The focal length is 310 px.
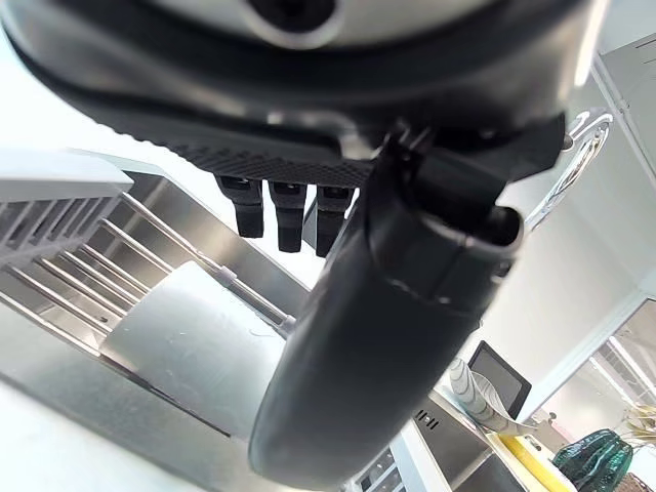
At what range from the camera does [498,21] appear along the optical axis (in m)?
0.042

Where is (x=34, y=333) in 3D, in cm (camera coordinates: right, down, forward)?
(-13.0, 3.2, 13.0)

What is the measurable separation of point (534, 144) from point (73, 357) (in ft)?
0.592

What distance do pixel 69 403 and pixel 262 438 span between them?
0.324 ft

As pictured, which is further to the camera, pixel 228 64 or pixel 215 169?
pixel 215 169

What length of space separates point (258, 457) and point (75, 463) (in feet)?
0.259

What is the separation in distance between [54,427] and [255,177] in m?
0.126

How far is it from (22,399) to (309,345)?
0.131 metres

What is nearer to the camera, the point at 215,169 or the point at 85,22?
the point at 85,22

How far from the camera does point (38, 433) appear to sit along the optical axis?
113 millimetres

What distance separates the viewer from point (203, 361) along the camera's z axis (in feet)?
0.512

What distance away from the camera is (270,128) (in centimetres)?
5.4

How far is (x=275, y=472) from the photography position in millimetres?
87

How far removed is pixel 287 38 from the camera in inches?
1.66

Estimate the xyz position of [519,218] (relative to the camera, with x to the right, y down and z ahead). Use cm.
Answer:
(3.5, -0.8, 6.1)

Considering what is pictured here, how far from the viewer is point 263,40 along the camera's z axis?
42 mm

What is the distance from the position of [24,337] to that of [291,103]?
0.521 ft

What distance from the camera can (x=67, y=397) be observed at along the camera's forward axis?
127 millimetres

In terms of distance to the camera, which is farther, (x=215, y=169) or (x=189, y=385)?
(x=189, y=385)

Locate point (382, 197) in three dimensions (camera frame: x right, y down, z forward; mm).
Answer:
(7, -11, 56)

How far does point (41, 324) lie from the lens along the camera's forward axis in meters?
0.135

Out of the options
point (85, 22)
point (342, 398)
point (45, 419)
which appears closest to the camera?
point (85, 22)

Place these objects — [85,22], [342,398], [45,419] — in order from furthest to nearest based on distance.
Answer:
[45,419] > [342,398] > [85,22]
